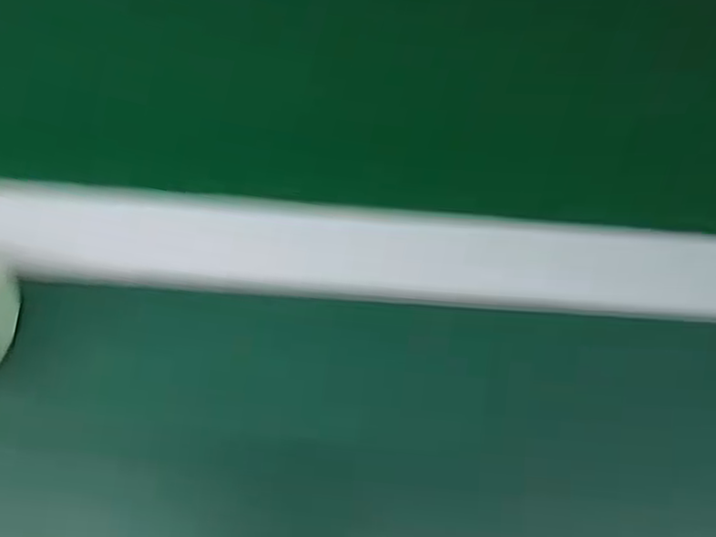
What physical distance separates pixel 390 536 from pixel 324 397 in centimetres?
13.8

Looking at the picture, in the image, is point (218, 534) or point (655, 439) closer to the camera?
point (655, 439)

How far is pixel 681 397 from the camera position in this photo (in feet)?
1.508

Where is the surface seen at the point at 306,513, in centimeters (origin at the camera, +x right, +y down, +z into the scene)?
(-5.0, 22.9, 66.7)

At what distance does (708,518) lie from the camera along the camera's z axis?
0.422m

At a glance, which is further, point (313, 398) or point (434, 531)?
point (313, 398)

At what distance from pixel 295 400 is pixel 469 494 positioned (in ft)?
0.618

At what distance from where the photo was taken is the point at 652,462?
47.0cm

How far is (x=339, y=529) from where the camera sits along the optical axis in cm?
65.6

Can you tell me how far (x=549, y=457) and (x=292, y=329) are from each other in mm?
265

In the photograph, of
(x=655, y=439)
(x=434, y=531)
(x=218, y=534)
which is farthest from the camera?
(x=218, y=534)

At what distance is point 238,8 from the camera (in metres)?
0.462

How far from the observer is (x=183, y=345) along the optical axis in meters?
0.701

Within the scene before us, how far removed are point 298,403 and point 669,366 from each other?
0.341 meters

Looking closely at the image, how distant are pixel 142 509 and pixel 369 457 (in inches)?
9.07

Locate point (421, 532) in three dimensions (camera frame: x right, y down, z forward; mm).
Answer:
(50, 224, 618)

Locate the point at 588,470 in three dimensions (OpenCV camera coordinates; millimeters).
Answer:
(154, 140, 518)

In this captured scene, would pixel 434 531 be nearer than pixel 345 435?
Yes

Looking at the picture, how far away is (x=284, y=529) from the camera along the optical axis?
666 millimetres

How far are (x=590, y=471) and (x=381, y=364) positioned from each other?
217mm

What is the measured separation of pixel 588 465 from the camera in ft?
1.708

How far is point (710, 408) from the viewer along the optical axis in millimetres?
436

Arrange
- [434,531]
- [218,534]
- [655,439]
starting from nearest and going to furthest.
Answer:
[655,439] → [434,531] → [218,534]
